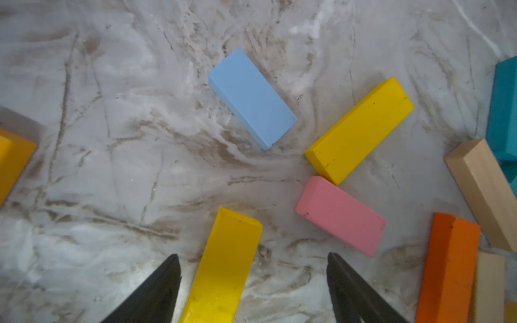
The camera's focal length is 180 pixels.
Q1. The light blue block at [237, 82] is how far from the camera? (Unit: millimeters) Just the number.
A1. 118

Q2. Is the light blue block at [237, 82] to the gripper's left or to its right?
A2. left

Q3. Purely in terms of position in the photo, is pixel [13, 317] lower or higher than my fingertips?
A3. Lower.

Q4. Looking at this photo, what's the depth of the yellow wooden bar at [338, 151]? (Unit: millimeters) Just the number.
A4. 128

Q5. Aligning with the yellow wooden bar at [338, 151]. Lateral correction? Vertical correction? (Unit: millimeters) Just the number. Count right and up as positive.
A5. [58, 36]

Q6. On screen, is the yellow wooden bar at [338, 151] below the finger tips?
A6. No.

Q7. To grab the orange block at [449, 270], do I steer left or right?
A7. right

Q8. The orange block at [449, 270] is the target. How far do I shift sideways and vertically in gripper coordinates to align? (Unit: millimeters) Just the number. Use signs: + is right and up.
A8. [149, -45]

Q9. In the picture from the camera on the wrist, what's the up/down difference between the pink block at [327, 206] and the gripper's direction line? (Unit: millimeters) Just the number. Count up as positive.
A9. 7

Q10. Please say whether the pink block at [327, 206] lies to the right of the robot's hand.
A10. Yes.

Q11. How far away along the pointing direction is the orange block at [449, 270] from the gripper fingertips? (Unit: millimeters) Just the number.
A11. 27

